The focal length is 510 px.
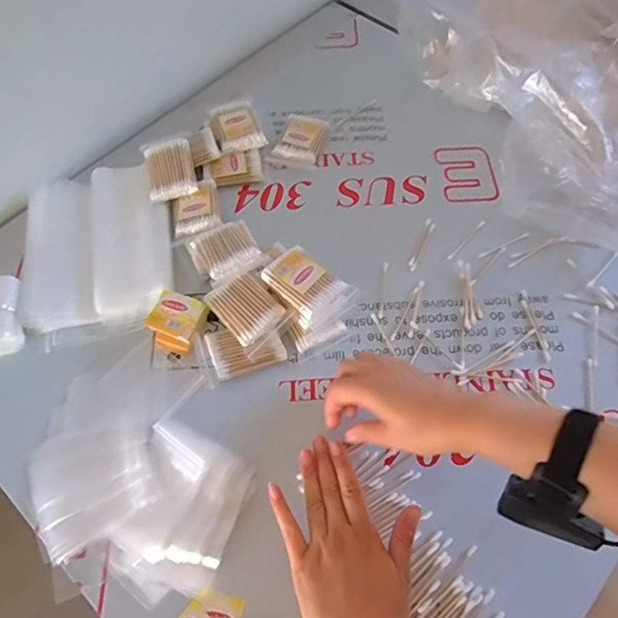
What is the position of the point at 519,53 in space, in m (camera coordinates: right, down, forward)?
(0.203, -0.247, 0.496)

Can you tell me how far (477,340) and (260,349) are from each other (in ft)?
0.742

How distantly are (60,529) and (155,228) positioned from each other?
12.72 inches

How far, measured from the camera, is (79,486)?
1.518 feet

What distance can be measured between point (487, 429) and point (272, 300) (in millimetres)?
248

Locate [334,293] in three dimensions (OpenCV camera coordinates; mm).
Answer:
(26, -15, 510)

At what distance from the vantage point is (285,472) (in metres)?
0.483

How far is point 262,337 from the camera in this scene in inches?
20.49

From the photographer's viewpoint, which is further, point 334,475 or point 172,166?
point 172,166

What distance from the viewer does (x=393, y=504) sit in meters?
0.464

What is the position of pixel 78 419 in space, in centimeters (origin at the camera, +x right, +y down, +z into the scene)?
(-22.5, 10.8, 50.1)

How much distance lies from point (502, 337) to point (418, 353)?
0.091 meters

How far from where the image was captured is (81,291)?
21.97 inches

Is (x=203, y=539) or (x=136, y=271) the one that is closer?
(x=203, y=539)

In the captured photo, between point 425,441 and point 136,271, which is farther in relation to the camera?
point 136,271

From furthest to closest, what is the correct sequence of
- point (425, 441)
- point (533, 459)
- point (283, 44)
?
point (283, 44), point (425, 441), point (533, 459)

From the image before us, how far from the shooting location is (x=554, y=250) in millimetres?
587

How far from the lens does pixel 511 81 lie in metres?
0.482

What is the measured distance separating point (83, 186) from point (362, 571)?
20.66 inches

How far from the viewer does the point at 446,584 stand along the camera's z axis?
43.3 cm

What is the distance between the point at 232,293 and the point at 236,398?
107 mm

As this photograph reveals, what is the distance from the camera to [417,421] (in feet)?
1.326

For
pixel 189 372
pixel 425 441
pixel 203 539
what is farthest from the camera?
pixel 189 372
